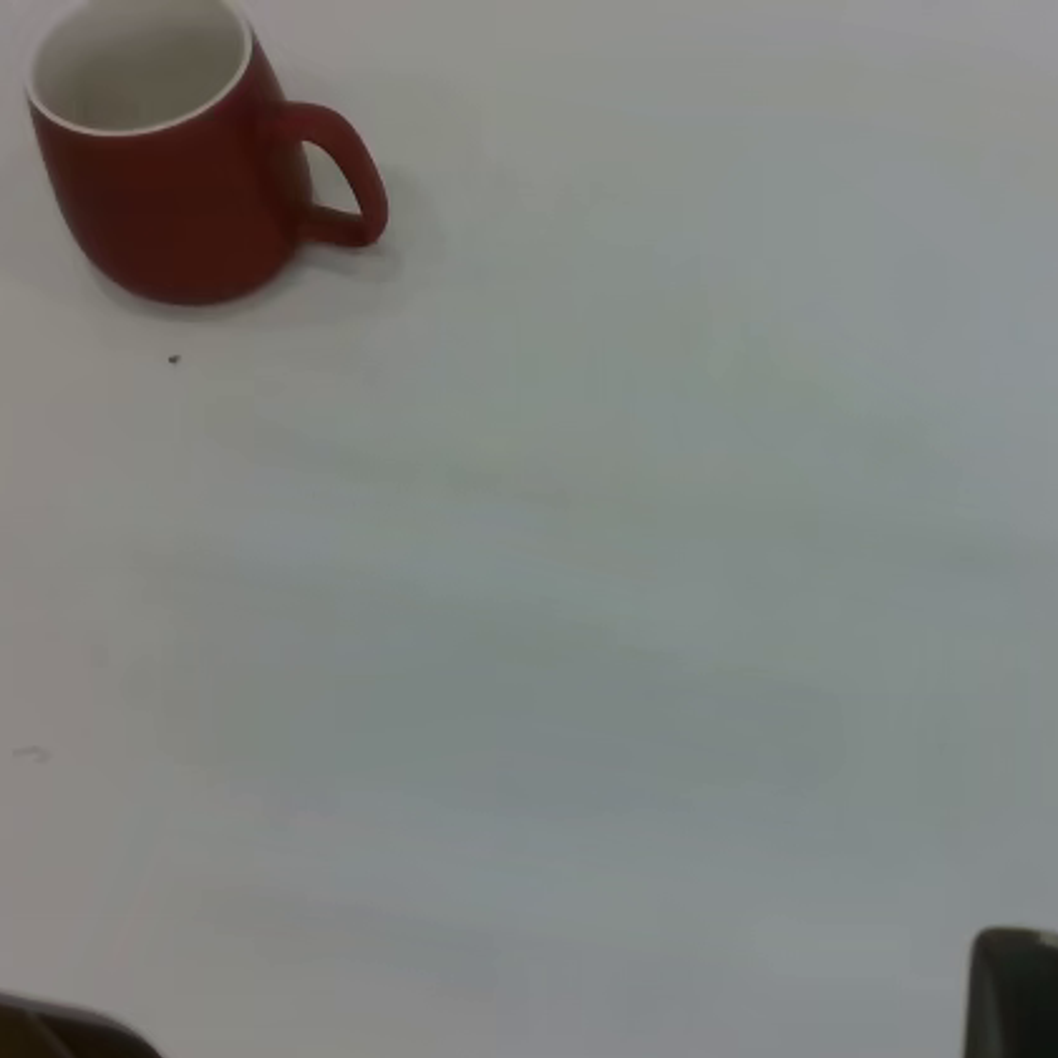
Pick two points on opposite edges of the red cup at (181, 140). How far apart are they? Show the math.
Actual size ≈ 8.9 cm
Edges: (54, 190), (284, 101)
Size in pixels = √((284 − 54)² + (190 − 101)²) = 247 px
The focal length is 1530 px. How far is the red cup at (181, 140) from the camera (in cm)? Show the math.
Depth = focal length × actual size ÷ size in pixels = 1530 × 8.9 ÷ 247 = 55.1 cm
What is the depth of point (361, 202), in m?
0.588
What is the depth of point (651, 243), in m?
0.607
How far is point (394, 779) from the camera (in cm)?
49.9
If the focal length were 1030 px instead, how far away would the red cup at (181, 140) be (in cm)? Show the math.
Depth = focal length × actual size ÷ size in pixels = 1030 × 8.9 ÷ 247 = 37.1 cm
